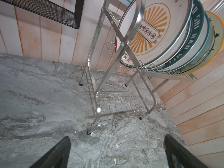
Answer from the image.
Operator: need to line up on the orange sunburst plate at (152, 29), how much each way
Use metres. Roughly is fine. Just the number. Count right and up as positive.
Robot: [0.09, 0.10]
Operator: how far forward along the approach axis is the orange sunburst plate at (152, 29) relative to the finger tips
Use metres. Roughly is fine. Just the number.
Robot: 0.22
